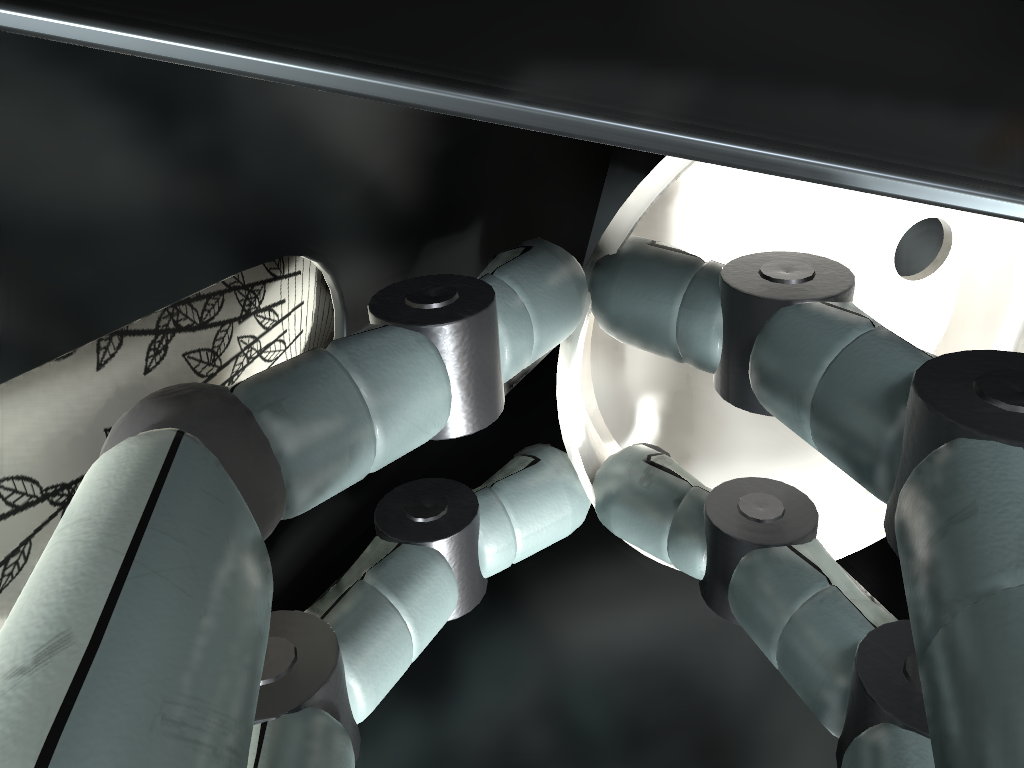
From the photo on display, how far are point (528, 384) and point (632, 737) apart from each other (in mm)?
89

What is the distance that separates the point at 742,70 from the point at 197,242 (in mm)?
55

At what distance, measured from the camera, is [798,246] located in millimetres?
144

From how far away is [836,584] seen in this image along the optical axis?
0.365ft

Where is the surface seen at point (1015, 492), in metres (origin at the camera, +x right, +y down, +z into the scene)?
(0.038, 0.008, 0.064)

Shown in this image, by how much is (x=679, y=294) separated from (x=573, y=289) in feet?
0.052

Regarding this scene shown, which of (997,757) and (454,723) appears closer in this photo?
(997,757)

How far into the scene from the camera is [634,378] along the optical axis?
0.486 ft

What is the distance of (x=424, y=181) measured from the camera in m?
0.120

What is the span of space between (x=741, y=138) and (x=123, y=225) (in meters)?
0.054

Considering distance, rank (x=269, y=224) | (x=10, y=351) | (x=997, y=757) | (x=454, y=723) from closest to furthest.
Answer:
(x=997, y=757) < (x=10, y=351) < (x=269, y=224) < (x=454, y=723)

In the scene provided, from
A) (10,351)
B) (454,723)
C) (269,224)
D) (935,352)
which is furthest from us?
(935,352)

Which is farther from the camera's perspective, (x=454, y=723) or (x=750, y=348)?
(x=454, y=723)

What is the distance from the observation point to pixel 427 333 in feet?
0.325

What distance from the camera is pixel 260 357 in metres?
0.116

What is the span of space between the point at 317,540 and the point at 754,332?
3.14 inches

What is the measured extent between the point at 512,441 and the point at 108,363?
0.343ft

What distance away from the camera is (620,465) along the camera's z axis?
13.6 centimetres

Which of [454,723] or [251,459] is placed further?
[454,723]

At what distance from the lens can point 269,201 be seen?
0.302ft

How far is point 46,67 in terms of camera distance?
0.063 meters

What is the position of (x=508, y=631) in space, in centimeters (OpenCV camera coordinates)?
(-0.1, 4.3, 14.5)

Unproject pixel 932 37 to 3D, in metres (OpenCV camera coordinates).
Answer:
(0.051, -0.042, 0.102)
